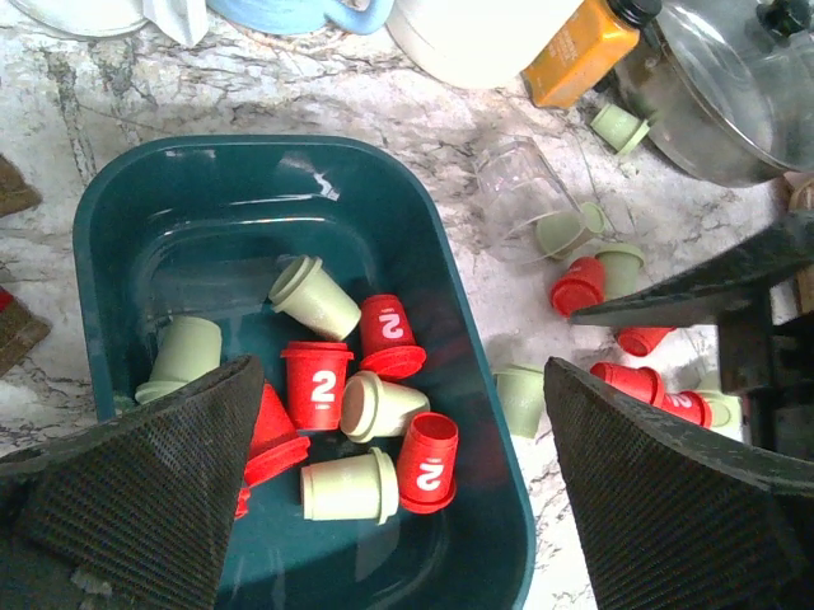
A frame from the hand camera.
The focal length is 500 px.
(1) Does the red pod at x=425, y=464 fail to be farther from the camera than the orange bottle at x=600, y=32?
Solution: Yes
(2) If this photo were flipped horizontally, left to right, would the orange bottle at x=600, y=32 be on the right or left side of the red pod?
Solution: Left
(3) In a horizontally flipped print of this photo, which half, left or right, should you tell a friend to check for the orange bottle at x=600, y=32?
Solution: Left
